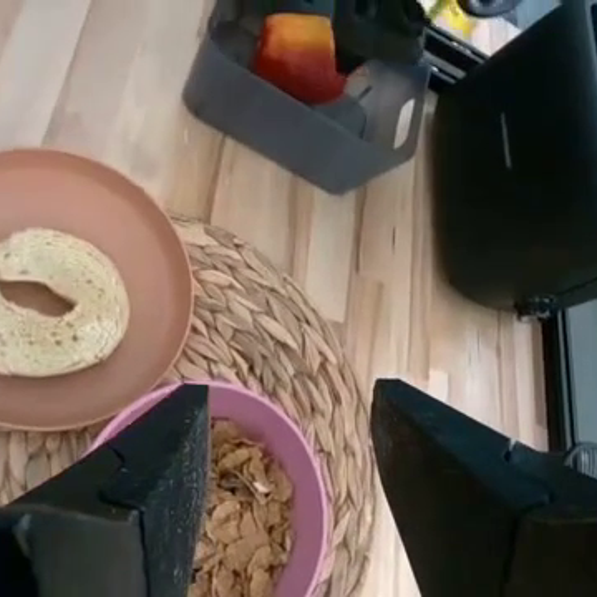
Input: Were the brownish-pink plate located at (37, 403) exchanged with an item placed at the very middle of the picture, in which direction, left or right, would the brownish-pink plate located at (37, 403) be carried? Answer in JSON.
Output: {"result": "right"}
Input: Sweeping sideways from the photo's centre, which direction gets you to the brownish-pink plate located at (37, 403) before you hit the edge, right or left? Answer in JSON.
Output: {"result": "left"}
